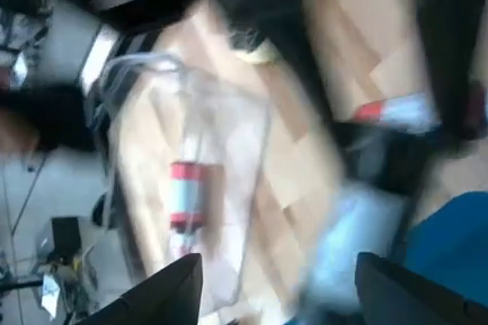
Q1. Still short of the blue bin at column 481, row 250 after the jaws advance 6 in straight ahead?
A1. No

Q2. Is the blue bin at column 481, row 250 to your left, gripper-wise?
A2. No

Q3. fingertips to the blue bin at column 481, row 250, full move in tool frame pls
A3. Right 5.2 in, then down 1.9 in, then forward 4.1 in

